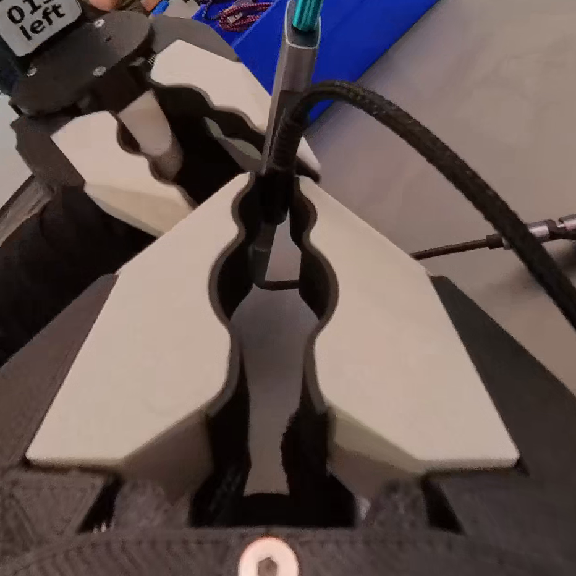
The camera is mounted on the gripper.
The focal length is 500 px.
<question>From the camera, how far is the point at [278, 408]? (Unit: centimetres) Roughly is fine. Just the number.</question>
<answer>29</answer>
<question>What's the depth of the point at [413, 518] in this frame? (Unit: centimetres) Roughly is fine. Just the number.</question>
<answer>6</answer>
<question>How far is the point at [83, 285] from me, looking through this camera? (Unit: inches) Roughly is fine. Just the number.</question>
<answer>14</answer>
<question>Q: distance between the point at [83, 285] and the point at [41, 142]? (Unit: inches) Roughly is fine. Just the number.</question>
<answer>7</answer>
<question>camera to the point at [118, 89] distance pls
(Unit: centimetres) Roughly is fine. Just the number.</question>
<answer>21</answer>
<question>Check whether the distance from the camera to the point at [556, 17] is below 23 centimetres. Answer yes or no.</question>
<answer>no</answer>
